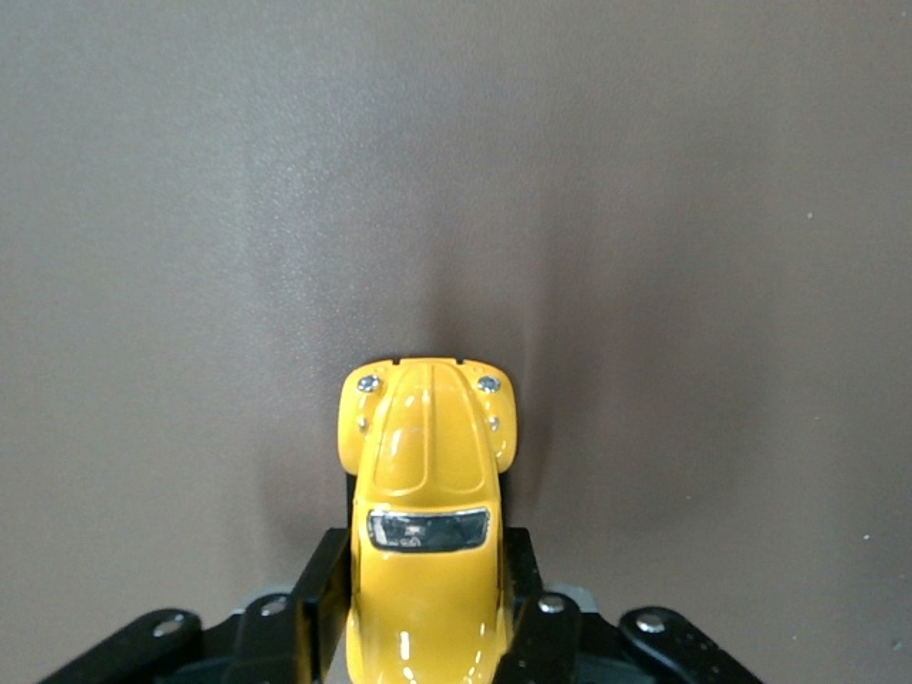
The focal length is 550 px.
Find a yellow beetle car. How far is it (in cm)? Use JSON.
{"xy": [425, 423], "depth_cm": 13.4}
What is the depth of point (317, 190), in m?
0.15
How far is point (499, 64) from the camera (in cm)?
14.7
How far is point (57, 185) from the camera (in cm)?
14.7
